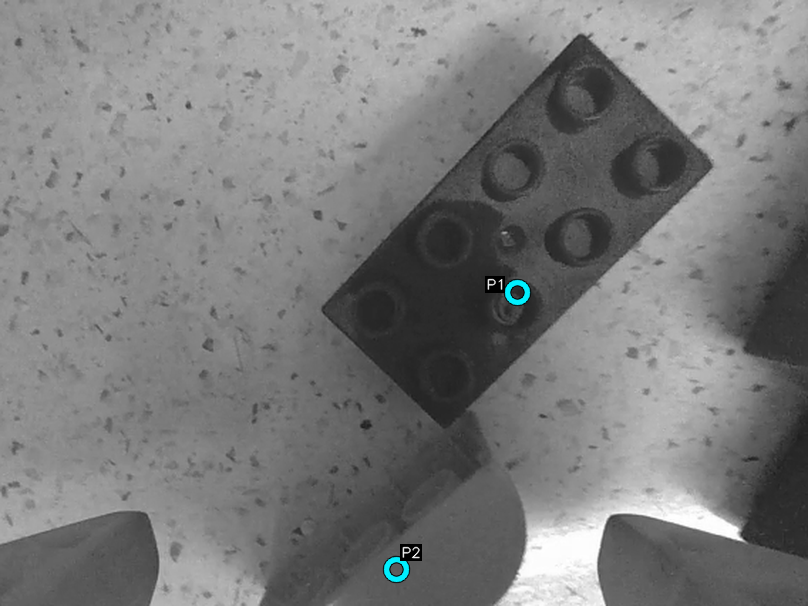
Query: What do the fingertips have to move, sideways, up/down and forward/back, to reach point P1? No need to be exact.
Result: right: 2cm / up: 4cm / forward: 2cm
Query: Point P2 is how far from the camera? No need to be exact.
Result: 9cm
